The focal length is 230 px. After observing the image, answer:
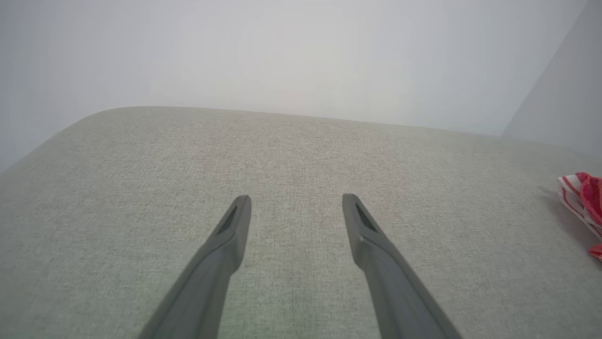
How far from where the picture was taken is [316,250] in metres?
0.186

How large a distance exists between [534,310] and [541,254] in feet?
0.207

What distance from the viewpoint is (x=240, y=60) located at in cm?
52.6

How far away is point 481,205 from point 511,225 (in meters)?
0.032

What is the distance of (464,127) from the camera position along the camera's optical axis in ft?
2.162

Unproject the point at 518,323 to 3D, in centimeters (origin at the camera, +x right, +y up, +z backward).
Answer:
(16.1, -11.9, -15.7)

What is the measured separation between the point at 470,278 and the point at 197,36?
0.604 meters

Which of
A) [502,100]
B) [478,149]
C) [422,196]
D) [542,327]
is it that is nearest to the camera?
[542,327]

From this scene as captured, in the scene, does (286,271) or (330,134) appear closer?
(286,271)

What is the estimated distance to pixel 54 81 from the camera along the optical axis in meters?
0.527

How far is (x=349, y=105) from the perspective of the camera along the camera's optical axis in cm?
60.5

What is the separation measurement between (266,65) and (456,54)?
1.508 ft

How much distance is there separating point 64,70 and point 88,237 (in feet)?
1.916

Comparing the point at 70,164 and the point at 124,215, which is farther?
the point at 70,164

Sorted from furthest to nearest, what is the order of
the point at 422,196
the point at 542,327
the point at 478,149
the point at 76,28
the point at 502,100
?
the point at 502,100
the point at 76,28
the point at 478,149
the point at 422,196
the point at 542,327

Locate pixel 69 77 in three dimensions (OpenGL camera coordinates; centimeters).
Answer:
(-55.4, 20.6, -52.6)

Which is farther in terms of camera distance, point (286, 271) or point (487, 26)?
point (487, 26)

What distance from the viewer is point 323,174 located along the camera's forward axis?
258mm

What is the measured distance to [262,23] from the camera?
19.07 inches

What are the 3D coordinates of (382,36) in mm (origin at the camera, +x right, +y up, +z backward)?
(188, 285, -511)

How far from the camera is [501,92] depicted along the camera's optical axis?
606 millimetres

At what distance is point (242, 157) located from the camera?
0.279 metres

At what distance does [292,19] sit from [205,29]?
7.37 inches
